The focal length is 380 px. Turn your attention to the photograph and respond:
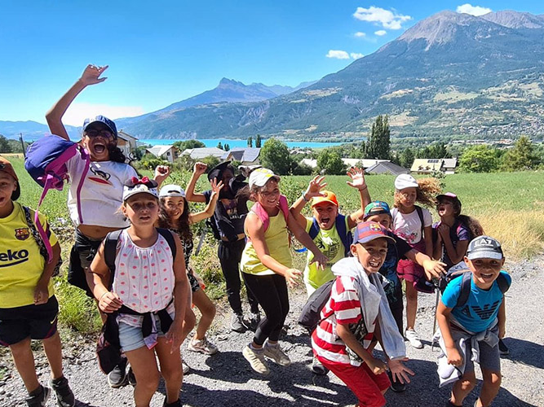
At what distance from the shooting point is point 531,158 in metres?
61.2

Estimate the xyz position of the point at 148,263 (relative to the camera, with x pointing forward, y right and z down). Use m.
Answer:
(2.34, -0.71, 0.35)

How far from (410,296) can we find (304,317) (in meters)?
1.99

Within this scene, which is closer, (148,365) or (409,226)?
(148,365)

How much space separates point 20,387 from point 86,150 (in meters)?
1.84

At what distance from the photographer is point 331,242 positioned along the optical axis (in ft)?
10.6

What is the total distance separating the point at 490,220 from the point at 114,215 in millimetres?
9029

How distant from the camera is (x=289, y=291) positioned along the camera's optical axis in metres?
5.22

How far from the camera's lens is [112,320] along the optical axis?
242cm

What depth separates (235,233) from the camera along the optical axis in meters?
3.91

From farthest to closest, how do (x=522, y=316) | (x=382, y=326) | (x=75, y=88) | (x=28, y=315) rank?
1. (x=522, y=316)
2. (x=75, y=88)
3. (x=28, y=315)
4. (x=382, y=326)

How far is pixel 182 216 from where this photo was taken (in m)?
3.13

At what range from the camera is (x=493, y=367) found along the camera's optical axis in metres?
2.37

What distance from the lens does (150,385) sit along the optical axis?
2408 millimetres

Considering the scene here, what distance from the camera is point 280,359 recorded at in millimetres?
3260

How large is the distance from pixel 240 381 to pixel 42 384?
1423 mm

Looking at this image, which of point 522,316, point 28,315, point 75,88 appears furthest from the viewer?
point 522,316

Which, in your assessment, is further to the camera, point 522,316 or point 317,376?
point 522,316

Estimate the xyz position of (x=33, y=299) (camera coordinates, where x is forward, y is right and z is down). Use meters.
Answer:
(2.62, -1.50, 0.61)

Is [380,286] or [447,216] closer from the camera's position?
[380,286]

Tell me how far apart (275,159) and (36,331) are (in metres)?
69.8

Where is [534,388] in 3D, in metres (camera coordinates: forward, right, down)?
(2.88, 2.16, 1.52)

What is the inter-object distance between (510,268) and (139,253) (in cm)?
626
